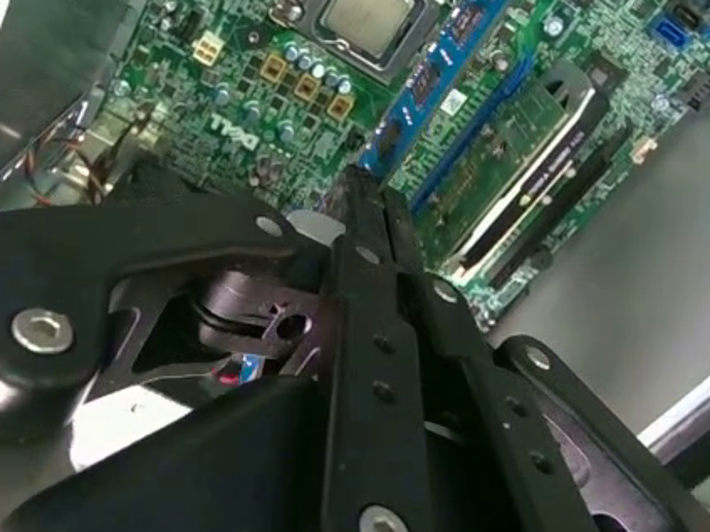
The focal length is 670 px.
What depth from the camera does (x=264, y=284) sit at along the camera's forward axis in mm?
114

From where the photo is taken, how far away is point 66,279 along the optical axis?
0.081 meters

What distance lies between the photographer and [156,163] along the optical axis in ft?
0.924

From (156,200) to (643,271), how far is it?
258 mm

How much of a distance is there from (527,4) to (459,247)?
115 millimetres

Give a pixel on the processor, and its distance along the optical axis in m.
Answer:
[365, 9], 0.294 m

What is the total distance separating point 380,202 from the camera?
0.159 metres

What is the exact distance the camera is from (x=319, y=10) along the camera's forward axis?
29.5 centimetres

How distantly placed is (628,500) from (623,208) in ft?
0.850

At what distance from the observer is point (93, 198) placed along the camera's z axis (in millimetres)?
294

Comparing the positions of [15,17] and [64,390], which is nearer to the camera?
[64,390]

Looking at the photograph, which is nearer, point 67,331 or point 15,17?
point 67,331

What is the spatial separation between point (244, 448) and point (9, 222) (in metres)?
0.043

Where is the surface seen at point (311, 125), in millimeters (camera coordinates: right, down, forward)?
(-22, -70, 328)

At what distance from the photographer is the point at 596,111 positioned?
25.6cm

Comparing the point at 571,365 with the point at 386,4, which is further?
the point at 571,365

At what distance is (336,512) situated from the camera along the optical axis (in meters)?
0.066

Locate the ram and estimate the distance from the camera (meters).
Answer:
(469, 15), 0.178 meters

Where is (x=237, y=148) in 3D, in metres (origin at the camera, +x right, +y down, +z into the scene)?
(-0.060, -0.060, 0.334)
